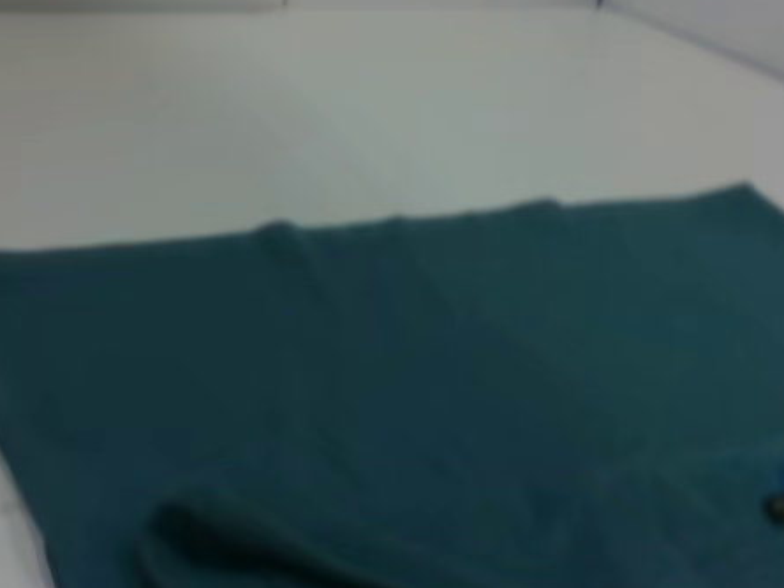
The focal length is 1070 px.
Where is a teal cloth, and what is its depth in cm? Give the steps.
Pixel: (393, 497)
Endpoints: (27, 504), (761, 504)
Apparent span = 761 - 27 = 734 px
Physical span ≈ 27.9 cm
Distance from the camera = focal length × physical span / apparent span = 1070 × 27.9 / 734 = 40.7 cm
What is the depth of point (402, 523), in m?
0.382
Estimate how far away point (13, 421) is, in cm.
40.1
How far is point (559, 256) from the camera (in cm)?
59.3
